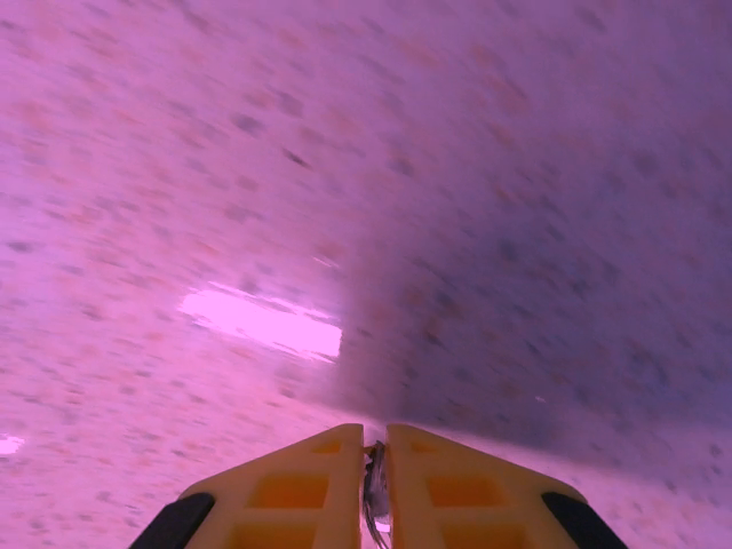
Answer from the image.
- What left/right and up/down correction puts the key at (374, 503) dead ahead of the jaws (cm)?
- Right 0.0 centimetres, then down 2.2 centimetres
